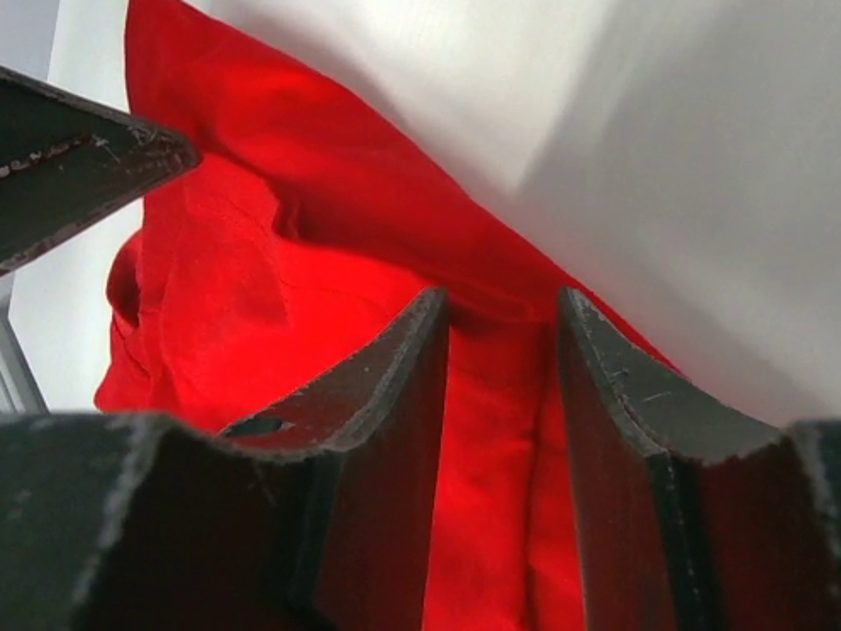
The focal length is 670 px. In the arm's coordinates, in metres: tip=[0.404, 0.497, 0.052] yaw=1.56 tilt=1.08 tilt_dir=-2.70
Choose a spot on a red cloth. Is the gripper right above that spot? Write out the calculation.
Red cloth: pixel (273, 258)
Where the gripper would land: (544, 298)
Gap right in the image ≈ -0.092 m
Gap up in the image ≈ 0.010 m
Image right, in the arm's axes = (cos(yaw), sin(yaw)) = (cos(1.56), sin(1.56)) = (0.011, 1.000)
Image up, in the arm's axes = (-sin(yaw), cos(yaw)) = (-1.000, 0.011)
Move = gap right × image right + gap up × image up = -0.092 × (0.011, 1.000) + 0.010 × (-1.000, 0.011) = (-0.011, -0.092) m
Target = tip + move = (0.404, 0.497) + (-0.011, -0.092) = (0.393, 0.405) m
Length of the move = √((-0.011)² + (-0.092)²) = 0.093 m
Lined up (within 0.02 m)? 0.093 ≥ 0.02, so no
